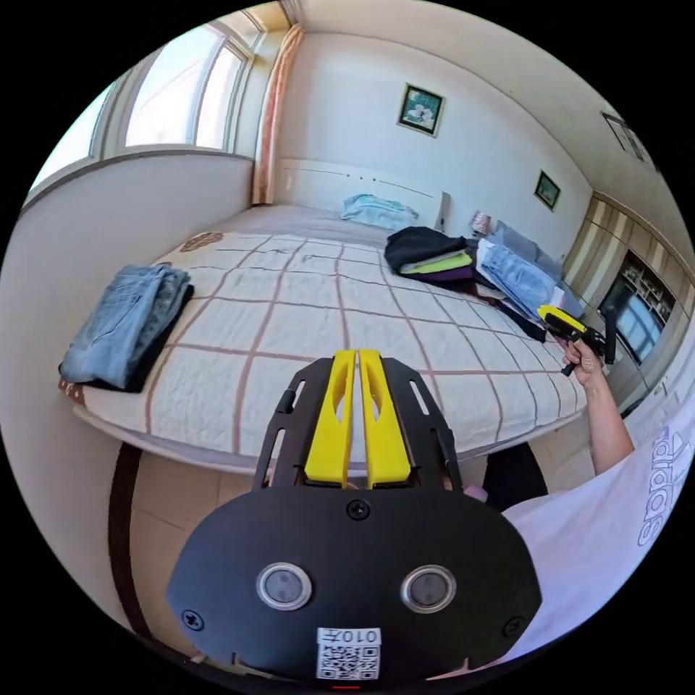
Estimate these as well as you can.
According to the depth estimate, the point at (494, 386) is 512 mm from the camera.
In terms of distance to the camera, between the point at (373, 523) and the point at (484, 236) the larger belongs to the point at (484, 236).
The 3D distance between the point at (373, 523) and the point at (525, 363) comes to 909 mm.
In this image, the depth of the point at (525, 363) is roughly 632 mm.
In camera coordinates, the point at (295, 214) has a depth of 1616 mm.
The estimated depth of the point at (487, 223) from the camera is 2018 mm.
